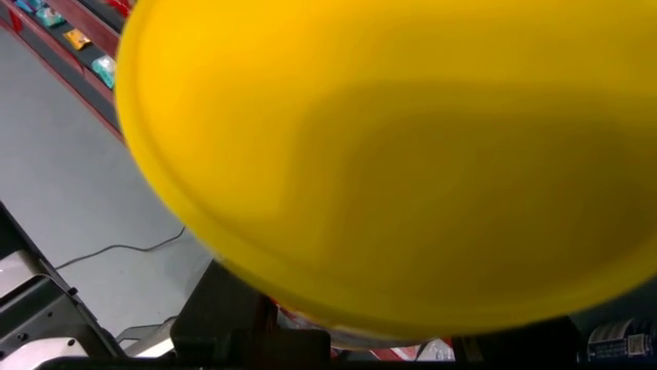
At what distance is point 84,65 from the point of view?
3.374 feet

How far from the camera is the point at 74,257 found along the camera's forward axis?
126.8 cm

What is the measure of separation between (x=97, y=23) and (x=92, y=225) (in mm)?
1094

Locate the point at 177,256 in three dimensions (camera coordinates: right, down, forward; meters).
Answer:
(-0.561, 0.256, 1.253)

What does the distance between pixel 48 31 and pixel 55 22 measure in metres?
0.039

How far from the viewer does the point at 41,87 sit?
1.611 m

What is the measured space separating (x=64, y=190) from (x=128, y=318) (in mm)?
625

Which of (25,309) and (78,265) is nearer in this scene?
(25,309)

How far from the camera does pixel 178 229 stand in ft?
4.255

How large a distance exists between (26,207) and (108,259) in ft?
1.467

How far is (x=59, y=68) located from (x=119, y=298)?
1161 mm

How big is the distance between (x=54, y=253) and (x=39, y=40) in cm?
106.5

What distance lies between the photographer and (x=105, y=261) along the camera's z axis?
4.122ft

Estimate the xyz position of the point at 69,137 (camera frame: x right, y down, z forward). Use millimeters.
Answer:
(-1147, -222, 1490)

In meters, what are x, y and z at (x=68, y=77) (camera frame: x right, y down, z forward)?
(-1.213, -0.512, 1.568)

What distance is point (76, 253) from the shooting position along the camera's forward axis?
4.177 ft

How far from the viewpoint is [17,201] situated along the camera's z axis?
1366 mm

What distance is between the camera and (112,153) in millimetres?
1447

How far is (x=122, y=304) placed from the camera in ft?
3.910
